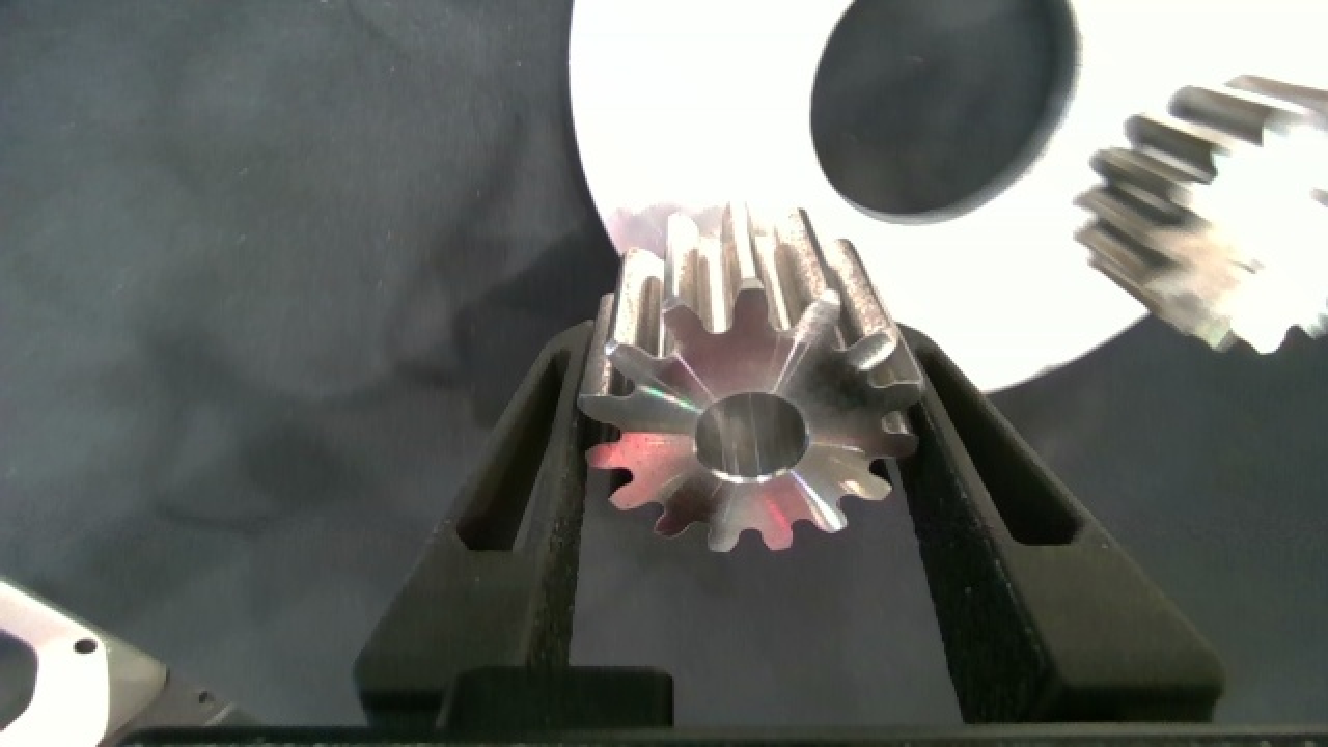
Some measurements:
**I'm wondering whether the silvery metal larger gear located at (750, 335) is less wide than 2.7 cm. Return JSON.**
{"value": false}

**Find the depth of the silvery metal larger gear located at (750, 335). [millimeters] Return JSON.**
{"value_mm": 90}

